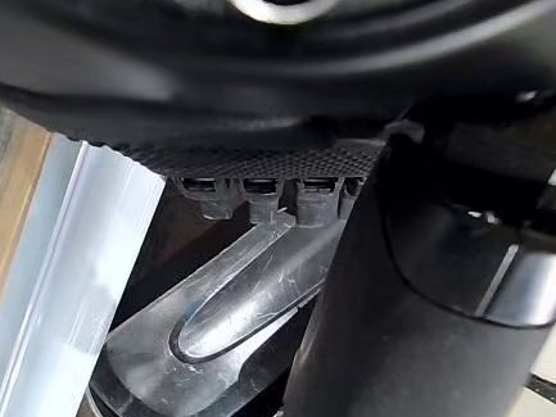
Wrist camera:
* **the point at <383, 158> camera distance (cm):** 7
* **the point at <380, 145> distance from viewpoint (cm):** 7
* **the point at <319, 45> camera range (cm):** 5
* **d(the point at <503, 277>, the point at <383, 158>) (cm):** 3
